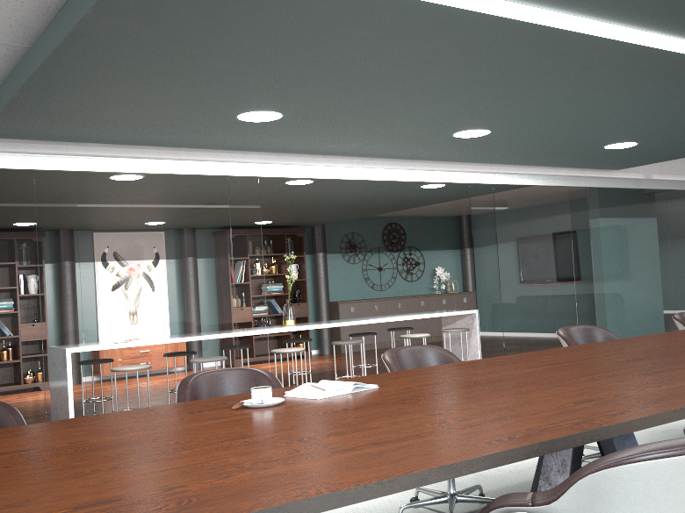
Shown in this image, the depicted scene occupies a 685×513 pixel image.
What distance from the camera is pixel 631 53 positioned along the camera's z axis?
3.49 metres

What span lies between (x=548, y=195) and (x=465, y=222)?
702cm

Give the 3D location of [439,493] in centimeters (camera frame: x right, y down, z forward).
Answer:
(44, 108, 353)

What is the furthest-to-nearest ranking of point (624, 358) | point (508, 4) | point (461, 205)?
1. point (461, 205)
2. point (624, 358)
3. point (508, 4)

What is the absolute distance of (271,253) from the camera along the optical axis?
1174 centimetres

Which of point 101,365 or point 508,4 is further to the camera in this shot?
point 101,365

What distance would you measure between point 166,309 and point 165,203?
0.70 m

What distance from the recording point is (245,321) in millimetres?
5409

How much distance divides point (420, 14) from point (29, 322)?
3.06 meters

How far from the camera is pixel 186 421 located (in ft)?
7.41

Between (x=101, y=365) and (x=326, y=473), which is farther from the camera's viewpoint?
(x=101, y=365)

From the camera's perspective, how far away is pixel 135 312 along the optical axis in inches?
196

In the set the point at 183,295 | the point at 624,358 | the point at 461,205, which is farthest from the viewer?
the point at 461,205

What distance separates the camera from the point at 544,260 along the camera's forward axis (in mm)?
7113

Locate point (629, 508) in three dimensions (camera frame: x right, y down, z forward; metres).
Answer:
(0.50, 0.44, 1.36)

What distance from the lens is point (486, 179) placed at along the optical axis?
22.1 feet

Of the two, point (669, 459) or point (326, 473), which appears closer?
point (669, 459)

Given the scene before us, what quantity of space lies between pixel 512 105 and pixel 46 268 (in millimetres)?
2904

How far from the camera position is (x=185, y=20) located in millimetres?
2744

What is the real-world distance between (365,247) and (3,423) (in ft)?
35.1

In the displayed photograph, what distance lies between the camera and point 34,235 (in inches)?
184

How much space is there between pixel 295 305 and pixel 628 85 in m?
8.17

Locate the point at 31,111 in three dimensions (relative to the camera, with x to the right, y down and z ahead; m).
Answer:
(-1.55, -0.72, 3.91)
